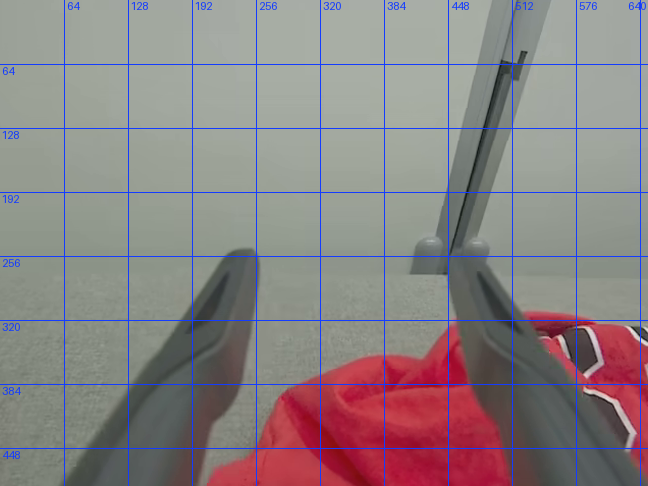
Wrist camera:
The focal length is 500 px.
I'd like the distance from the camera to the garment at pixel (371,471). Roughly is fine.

0.20 m.

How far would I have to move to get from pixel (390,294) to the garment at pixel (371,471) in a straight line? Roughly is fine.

0.18 m.

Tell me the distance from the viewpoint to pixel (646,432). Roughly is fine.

0.21 m.

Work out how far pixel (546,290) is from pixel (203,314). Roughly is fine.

0.36 m.

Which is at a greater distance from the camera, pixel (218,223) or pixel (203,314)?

Pixel (218,223).

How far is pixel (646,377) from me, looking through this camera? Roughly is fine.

0.23 m.

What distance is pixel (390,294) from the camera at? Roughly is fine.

0.37 m.

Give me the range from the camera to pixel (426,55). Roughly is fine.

0.56 m.

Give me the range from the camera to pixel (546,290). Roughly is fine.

0.39 m.

